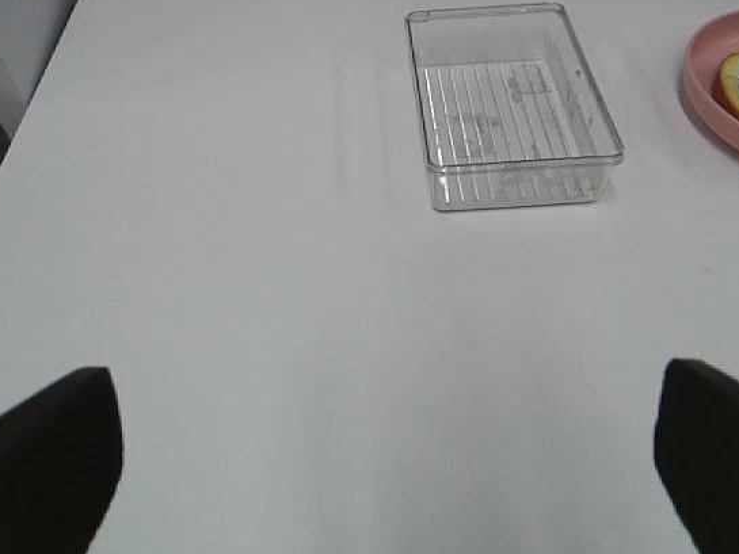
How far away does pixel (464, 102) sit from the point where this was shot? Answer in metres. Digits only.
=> 0.549
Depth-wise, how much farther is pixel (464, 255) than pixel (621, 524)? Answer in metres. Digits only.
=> 0.107
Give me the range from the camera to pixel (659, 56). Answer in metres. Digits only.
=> 0.578
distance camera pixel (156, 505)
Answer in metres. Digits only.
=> 0.360
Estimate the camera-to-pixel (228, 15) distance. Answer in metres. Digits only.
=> 0.635
